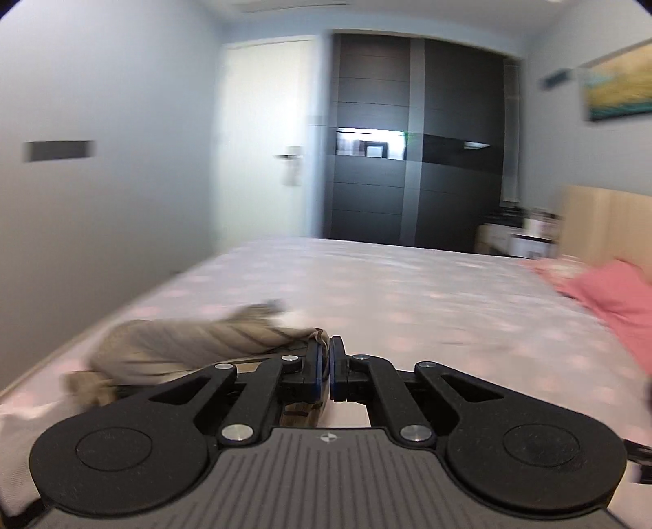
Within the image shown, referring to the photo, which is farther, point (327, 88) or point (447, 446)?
point (327, 88)

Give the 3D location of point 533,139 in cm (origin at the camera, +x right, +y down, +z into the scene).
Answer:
(172.6, -112.5, 195.5)

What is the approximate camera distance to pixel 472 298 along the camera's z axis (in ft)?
3.09

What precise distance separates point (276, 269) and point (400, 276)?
0.47 metres

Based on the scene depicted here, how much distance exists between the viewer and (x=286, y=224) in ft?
8.47

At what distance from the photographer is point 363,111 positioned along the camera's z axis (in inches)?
89.98

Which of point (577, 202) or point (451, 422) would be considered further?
point (577, 202)

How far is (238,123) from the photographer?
2376mm

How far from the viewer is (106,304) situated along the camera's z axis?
4.555 feet

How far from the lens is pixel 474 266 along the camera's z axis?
1.33 meters

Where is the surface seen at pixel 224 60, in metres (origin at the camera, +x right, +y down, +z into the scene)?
(-0.942, -1.929, 2.143)

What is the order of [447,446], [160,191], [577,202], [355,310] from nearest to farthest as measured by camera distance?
[447,446] → [355,310] → [577,202] → [160,191]

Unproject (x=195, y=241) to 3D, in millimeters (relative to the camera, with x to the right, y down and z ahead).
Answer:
(-1091, -258, 2317)

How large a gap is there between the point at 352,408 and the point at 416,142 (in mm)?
2369

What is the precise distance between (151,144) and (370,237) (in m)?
1.86

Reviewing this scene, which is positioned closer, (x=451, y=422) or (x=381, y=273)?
(x=451, y=422)

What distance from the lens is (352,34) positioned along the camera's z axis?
6.798 feet

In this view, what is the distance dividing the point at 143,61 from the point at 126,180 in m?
0.78

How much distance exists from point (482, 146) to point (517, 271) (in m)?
1.45

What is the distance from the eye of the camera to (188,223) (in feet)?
7.18

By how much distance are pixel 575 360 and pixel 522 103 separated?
2543 millimetres

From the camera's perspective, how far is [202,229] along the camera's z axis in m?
2.40

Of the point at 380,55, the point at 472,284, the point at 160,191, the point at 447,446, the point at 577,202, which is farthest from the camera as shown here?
the point at 380,55
